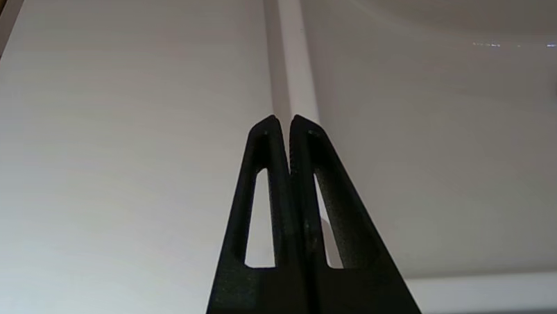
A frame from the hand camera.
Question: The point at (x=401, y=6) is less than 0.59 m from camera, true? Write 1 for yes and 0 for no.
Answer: 1

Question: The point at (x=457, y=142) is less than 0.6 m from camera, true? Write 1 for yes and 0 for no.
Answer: 1

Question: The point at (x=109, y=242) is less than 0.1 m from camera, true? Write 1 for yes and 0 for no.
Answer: 0

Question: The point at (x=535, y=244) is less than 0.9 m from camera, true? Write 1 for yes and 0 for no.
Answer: 1

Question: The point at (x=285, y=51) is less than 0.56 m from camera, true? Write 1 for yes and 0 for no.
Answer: 1

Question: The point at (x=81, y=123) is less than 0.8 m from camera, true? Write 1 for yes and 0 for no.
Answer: 1

